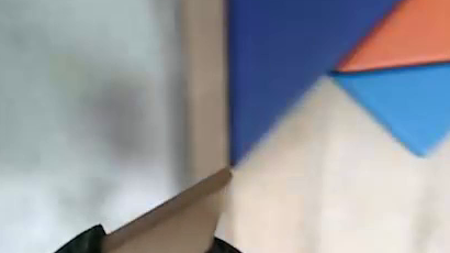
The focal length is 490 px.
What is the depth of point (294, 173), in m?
0.141
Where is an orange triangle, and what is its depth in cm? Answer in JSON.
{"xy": [442, 12], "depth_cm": 11.8}
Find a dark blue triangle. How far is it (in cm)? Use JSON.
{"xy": [300, 34], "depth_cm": 12.0}
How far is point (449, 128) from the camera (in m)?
0.130
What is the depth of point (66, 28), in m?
0.122
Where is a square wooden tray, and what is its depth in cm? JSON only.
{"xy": [201, 56], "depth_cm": 12.2}
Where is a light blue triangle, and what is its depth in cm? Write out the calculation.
Location: (420, 100)
Opposite edges: (414, 66), (422, 154)
Size in the image = sqrt((422 - 414)**2 + (154 - 66)**2) = 88 px
Actual size ~ 2.4 cm
Depth = focal length * actual size / size in the image = 490 * 2.4 / 88 = 13.4 cm
